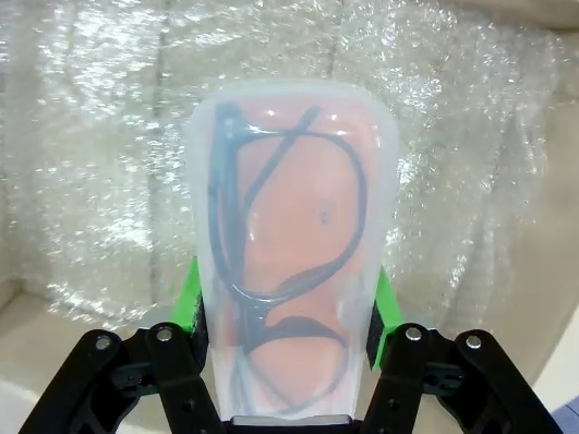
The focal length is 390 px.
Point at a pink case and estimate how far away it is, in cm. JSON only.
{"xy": [285, 216], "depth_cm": 11.1}
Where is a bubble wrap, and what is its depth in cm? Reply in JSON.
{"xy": [77, 130], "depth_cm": 21.9}
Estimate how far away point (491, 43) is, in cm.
20.4
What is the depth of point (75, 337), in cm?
23.0
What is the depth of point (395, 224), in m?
0.23
